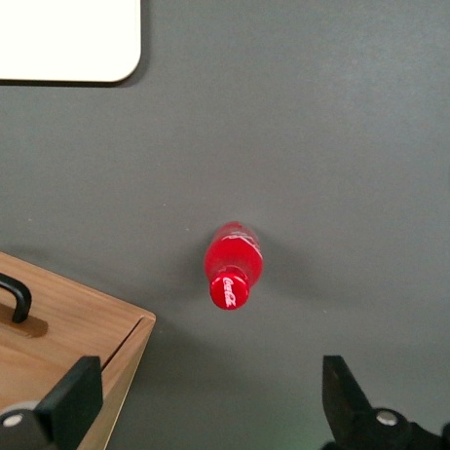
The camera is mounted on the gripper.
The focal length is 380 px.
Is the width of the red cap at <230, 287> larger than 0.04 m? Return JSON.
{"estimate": false}

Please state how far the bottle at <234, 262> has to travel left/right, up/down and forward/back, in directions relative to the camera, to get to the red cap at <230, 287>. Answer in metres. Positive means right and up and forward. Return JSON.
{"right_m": -0.003, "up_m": -0.015, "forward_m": -0.034}

